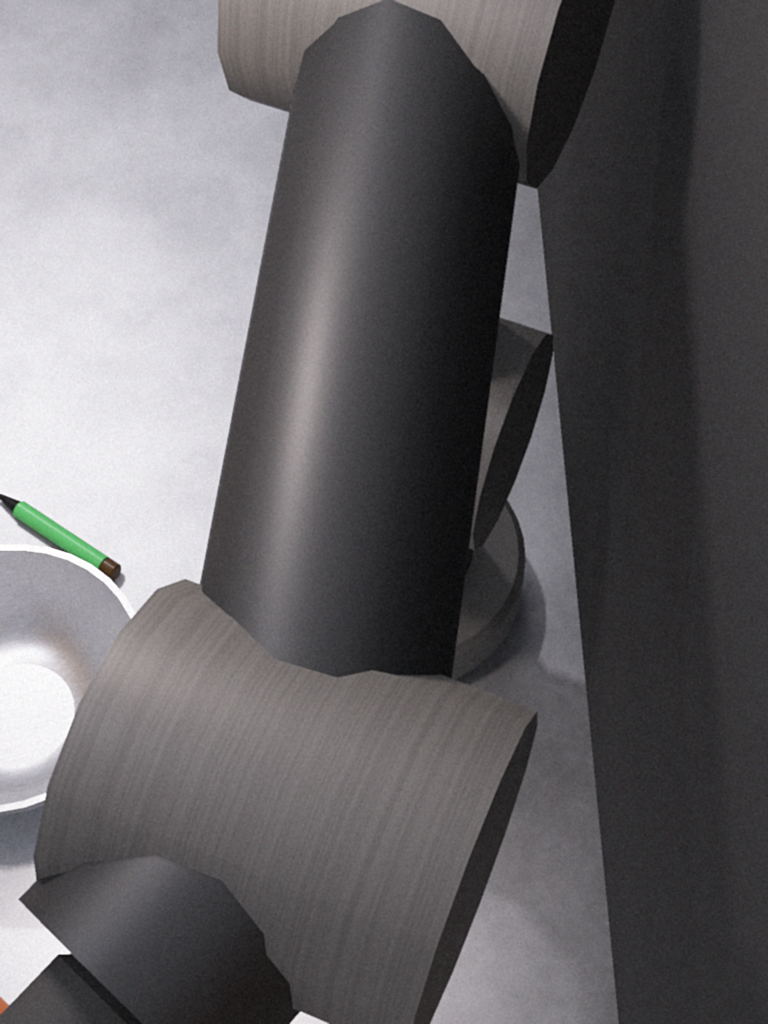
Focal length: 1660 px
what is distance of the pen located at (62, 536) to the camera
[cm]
Somewhere near 89.5 centimetres.
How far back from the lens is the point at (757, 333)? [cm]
That's 47.2 centimetres.
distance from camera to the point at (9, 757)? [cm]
83.7 centimetres or so.
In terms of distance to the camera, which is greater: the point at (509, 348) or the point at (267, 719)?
My answer is the point at (509, 348).
